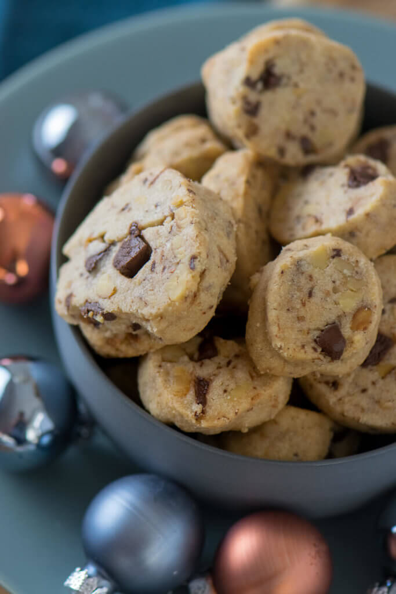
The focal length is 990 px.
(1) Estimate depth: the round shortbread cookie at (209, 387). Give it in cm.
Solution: 23.4 centimetres
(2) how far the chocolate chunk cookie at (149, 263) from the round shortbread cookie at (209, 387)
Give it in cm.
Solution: 3.3 centimetres
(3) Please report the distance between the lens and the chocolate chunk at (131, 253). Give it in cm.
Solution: 22.8 centimetres
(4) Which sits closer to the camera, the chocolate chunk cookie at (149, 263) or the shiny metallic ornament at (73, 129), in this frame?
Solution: The chocolate chunk cookie
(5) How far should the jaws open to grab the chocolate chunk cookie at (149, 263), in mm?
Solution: 43 millimetres
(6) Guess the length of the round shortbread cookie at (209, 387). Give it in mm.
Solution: 36 millimetres
